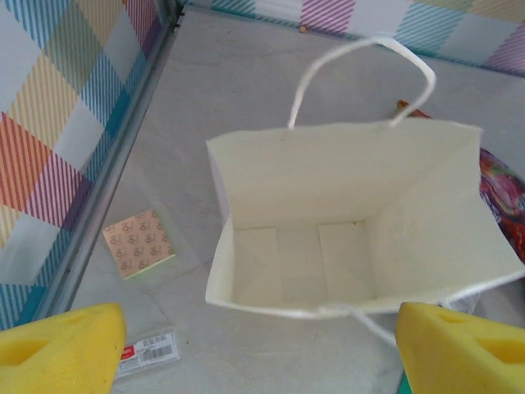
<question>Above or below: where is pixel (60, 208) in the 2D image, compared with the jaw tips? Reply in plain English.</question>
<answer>In the 2D image, pixel (60, 208) is above the jaw tips.</answer>
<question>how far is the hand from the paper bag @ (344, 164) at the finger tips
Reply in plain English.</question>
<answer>Close to 0.222 m.</answer>
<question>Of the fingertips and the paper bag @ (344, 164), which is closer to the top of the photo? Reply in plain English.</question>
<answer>The paper bag @ (344, 164) is nearer the top of the photo than the fingertips.</answer>
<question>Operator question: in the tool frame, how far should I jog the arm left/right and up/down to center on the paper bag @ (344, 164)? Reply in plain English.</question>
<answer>Move the gripper 0.078 m right and 0.028 m down.</answer>
